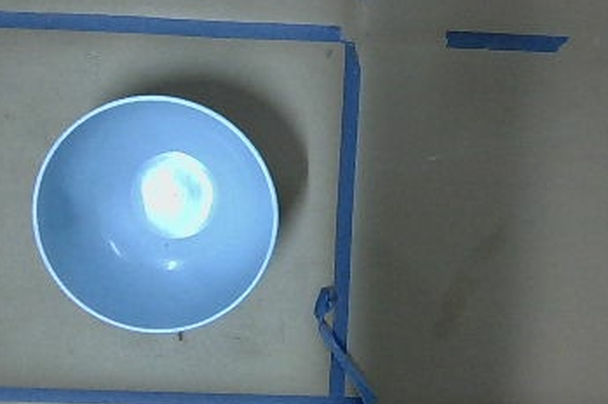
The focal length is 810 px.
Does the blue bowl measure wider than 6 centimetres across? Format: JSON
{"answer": true}
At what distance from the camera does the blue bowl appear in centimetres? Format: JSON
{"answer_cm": 49.6}
